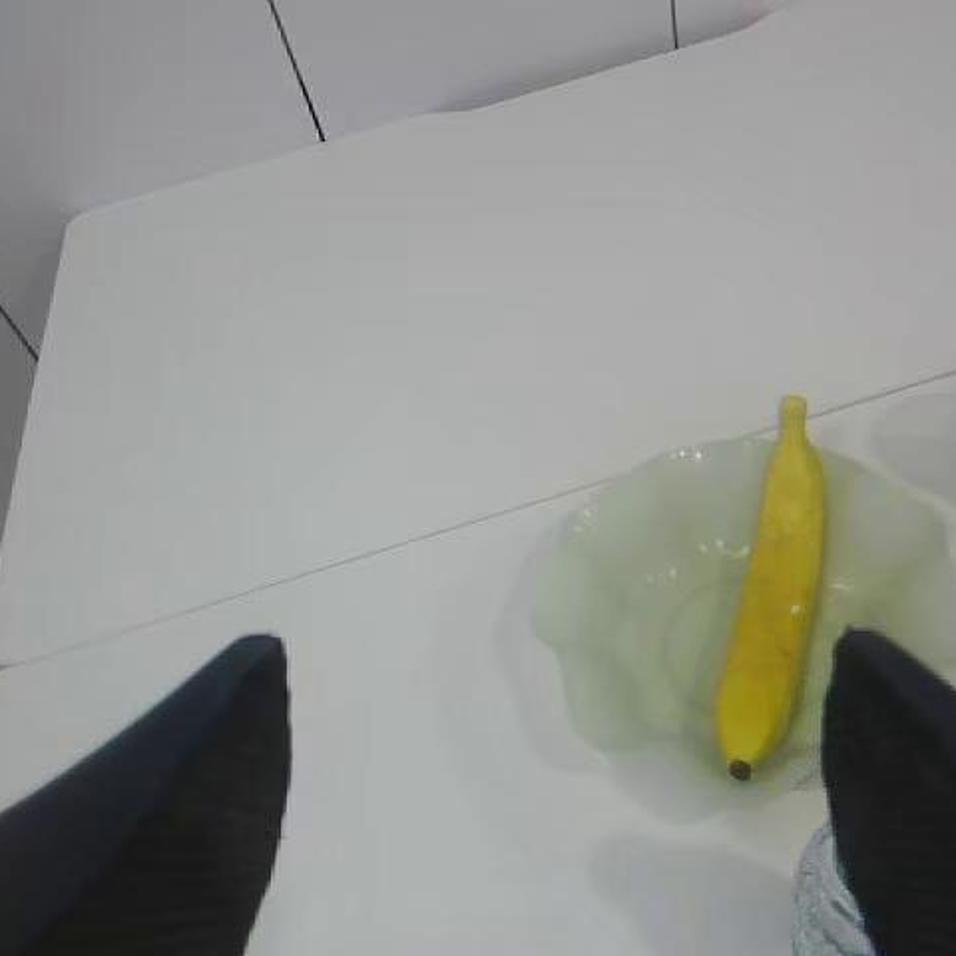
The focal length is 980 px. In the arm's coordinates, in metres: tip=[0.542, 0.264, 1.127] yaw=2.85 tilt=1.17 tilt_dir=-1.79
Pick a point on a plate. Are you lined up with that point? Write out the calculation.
Plate: pixel (626, 598)
Where the gripper would land if it went straight down: below the image
Offset right in the image ≈ -0.007 m
Offset up in the image ≈ 0.277 m
Image right, in the arm's axes = (cos(yaw), sin(yaw)) = (cos(2.85), sin(2.85)) = (-0.958, 0.287)
Image up, in the arm's axes = (-sin(yaw), cos(yaw)) = (-0.287, -0.958)
Move = offset right × image right + offset up × image up = -0.007 × (-0.958, 0.287) + 0.277 × (-0.287, -0.958) = (-0.073, -0.267) m
Goal = tip + move = (0.542, 0.264) + (-0.073, -0.267) = (0.469, -0.003) m
Distance to move = √((-0.073)² + (-0.267)²) = 0.277 m
Lined up (within 0.02 m)? 0.277 ≥ 0.02, so no
